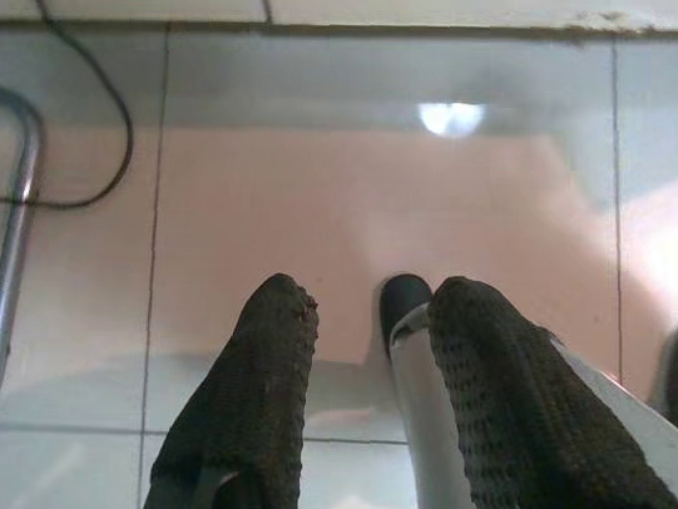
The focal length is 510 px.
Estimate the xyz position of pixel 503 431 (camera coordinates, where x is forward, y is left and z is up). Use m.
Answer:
(0.067, -0.022, -0.024)

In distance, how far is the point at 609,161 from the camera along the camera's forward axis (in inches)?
24.40

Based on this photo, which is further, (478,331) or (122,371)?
(122,371)

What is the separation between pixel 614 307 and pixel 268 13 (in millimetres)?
543

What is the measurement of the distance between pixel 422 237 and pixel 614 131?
0.27 metres

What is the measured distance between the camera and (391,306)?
57.5 cm

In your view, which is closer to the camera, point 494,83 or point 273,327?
point 273,327

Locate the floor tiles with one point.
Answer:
[342, 209]

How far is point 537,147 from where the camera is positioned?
0.62 m

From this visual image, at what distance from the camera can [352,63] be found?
2.072 feet

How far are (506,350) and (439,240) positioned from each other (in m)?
0.56

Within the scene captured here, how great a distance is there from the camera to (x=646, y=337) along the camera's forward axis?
23.83 inches

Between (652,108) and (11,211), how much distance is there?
0.80m

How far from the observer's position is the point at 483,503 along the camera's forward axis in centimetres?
7.5

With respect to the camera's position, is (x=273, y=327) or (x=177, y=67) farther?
(x=177, y=67)

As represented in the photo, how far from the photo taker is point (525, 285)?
0.61 meters

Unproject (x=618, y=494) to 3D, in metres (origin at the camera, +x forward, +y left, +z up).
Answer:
(0.055, -0.031, -0.027)

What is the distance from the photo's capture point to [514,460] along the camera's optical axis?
6.4cm
